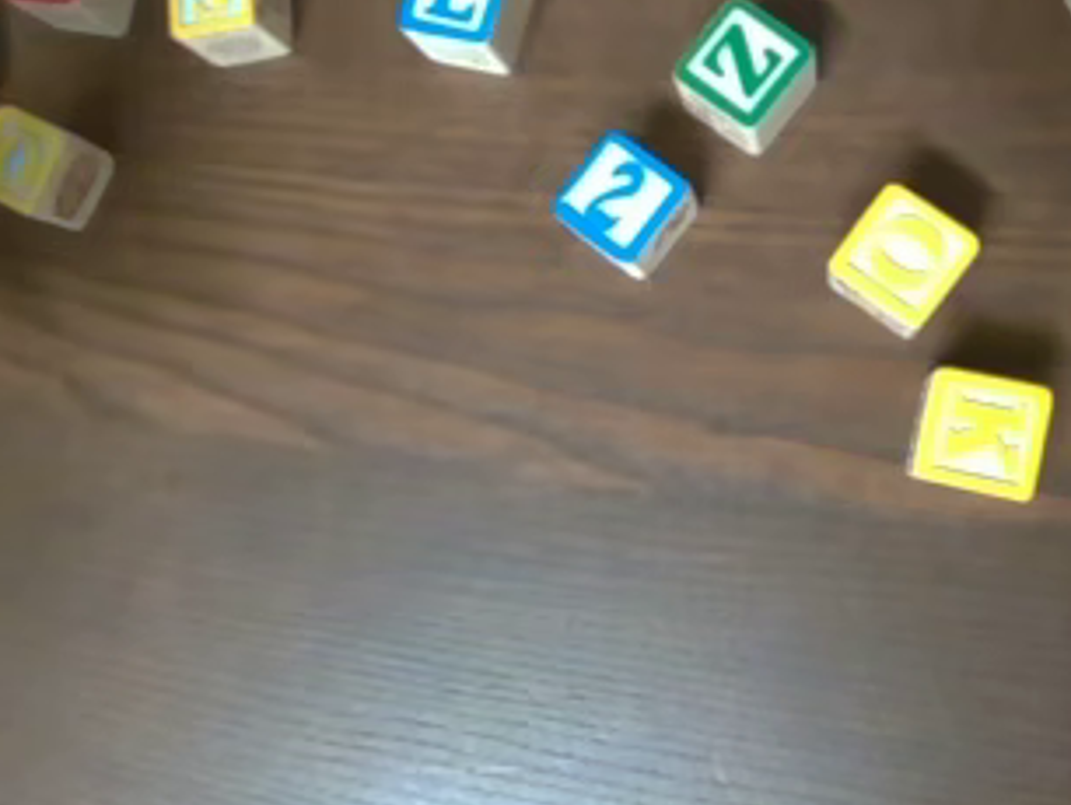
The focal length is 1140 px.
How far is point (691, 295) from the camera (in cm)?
35.0
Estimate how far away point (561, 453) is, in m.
0.355
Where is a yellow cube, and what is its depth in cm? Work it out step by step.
Pixel: (985, 421)
Edges: (922, 421), (1046, 447)
Size in pixels = √((1046 - 922)² + (447 - 421)²) = 127 px
Real size ≈ 3.1 cm
Depth = focal length × real size / size in pixels = 1140 × 3.1 / 127 = 27.8 cm
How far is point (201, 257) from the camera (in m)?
0.393
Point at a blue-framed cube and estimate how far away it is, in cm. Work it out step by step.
Pixel: (624, 208)
Edges: (582, 169), (673, 240)
Size in pixels = √((673 - 582)² + (240 - 169)²) = 115 px
Real size ≈ 3.3 cm
Depth = focal length × real size / size in pixels = 1140 × 3.3 / 115 = 32.7 cm
